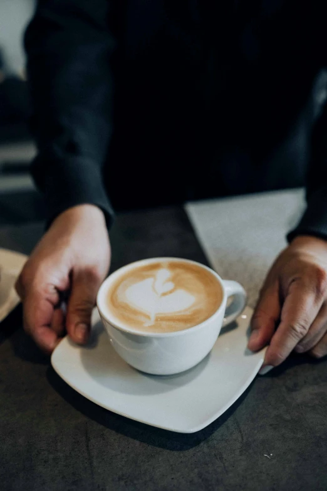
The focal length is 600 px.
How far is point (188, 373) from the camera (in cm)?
47.0
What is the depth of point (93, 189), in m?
0.635
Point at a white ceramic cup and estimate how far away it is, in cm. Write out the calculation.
Pixel: (169, 343)
Edges: (110, 340), (240, 311)
Size in pixels = √((240 - 110)² + (340 - 311)²) = 133 px
Actual size ≈ 10.0 cm
Depth = focal length · actual size / size in pixels = 600 · 10.0 / 133 = 45.1 cm
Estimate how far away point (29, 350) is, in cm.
52.3
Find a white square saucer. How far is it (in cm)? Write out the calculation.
Pixel: (162, 392)
Edges: (55, 369), (250, 380)
Size in pixels = √((250 - 55)² + (380 - 369)²) = 195 px
Actual size ≈ 15.1 cm
Depth = focal length · actual size / size in pixels = 600 · 15.1 / 195 = 46.5 cm
